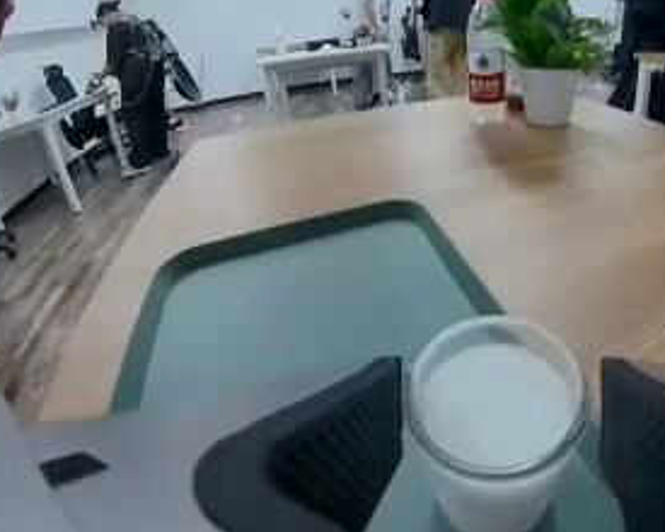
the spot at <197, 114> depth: 548 centimeters
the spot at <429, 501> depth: 17 centimeters
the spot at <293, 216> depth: 41 centimeters
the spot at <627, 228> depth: 24 centimeters
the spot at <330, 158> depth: 53 centimeters
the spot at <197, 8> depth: 505 centimeters
